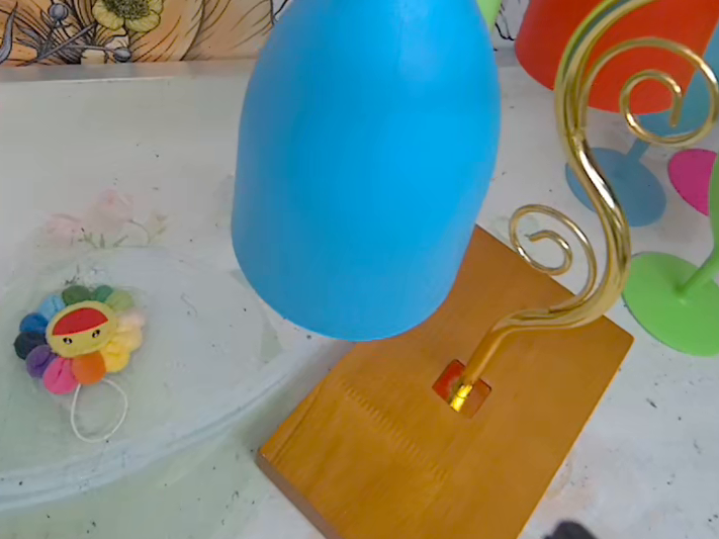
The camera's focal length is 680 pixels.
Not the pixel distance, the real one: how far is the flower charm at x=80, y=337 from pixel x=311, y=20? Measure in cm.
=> 27.3
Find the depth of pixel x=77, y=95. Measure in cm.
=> 50.5
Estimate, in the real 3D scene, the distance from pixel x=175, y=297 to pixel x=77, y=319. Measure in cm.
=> 6.3
